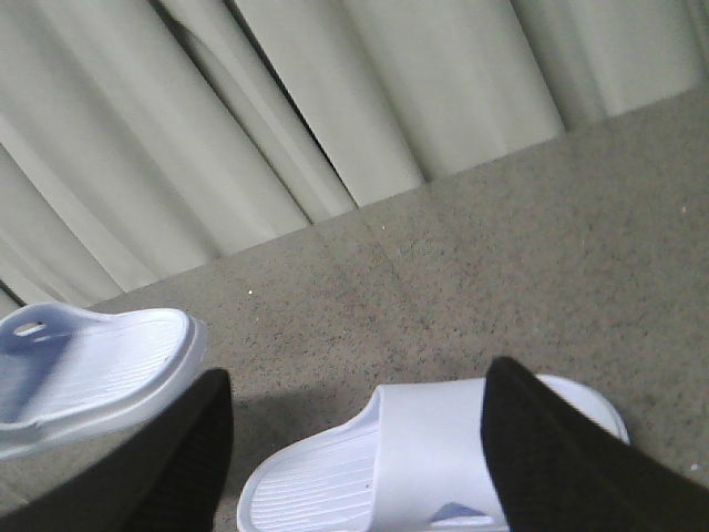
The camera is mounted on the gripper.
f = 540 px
how much to nudge the hand left or right for the slipper at column 84, row 374
In centimeters, please. 17.6 to the left
How far forward, along the gripper's axis, is the slipper at column 84, row 374 from the tips of the jaws (centimeters)? Just the number. 21.0
